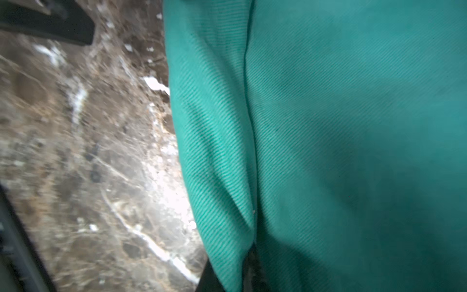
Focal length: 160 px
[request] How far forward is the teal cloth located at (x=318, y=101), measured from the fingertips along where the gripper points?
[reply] Along where the gripper points, the separation between its tips and the teal cloth located at (x=318, y=101) is 3.4 cm.
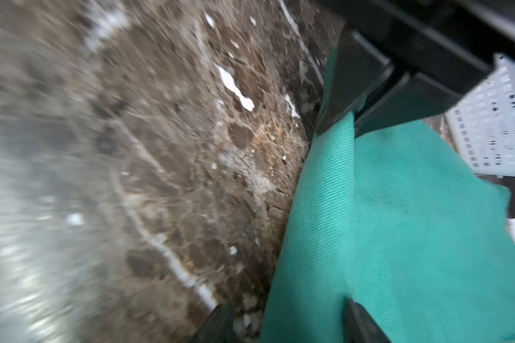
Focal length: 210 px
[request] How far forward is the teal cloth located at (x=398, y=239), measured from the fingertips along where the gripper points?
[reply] Along where the gripper points, the separation between its tips and the teal cloth located at (x=398, y=239) is 8.2 cm.
